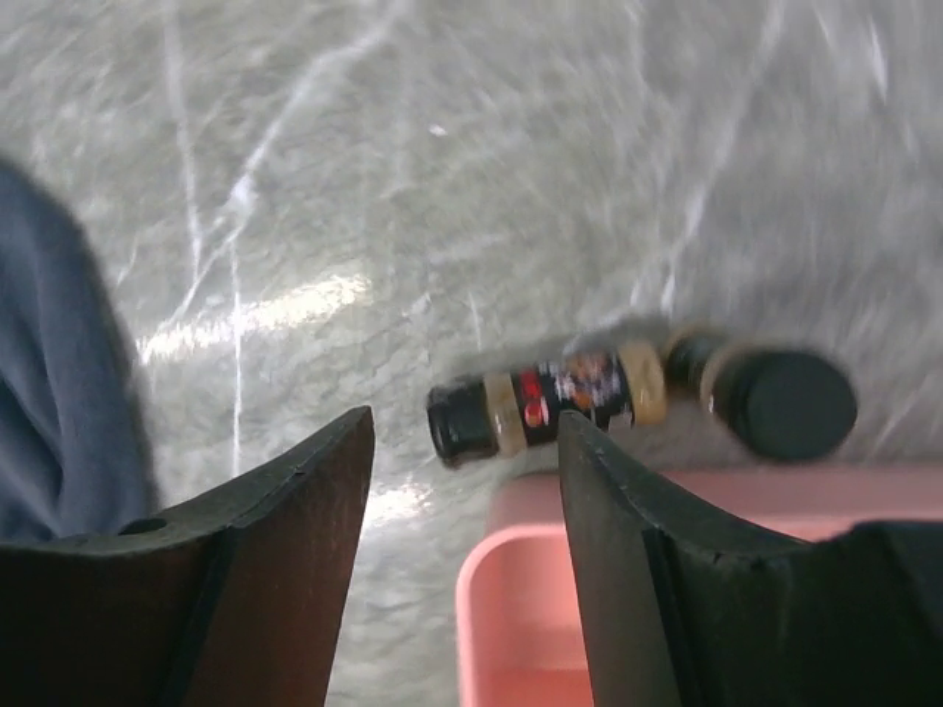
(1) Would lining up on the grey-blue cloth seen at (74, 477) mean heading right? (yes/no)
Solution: No
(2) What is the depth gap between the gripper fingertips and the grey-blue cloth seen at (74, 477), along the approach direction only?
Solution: 0.05 metres in the pointing direction.
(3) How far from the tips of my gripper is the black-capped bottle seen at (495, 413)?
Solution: About 0.11 metres straight-line.
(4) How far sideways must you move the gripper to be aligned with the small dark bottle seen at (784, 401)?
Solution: 0.10 metres right, approximately.
